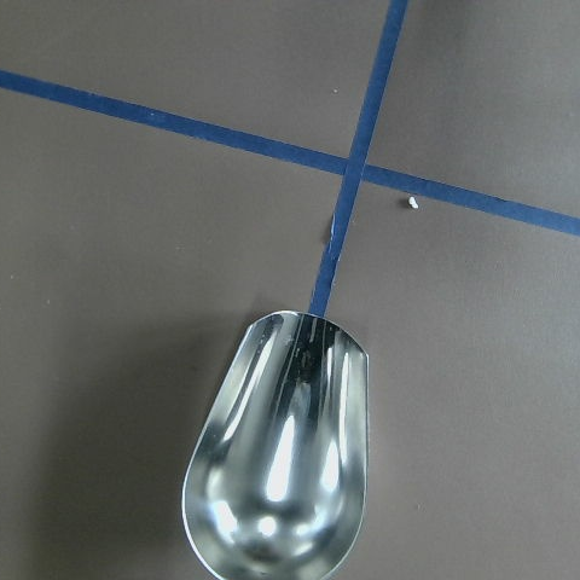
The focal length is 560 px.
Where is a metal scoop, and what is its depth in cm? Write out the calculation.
Location: (276, 476)
Edges: (197, 445), (366, 445)
Apparent span = 366 − 197 = 169 px
Real span ≈ 9.7 cm
Depth = focal length × real span / apparent span = 560 × 9.7 / 169 = 32.1 cm
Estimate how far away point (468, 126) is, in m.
0.332
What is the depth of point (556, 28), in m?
0.331
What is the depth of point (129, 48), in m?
0.329
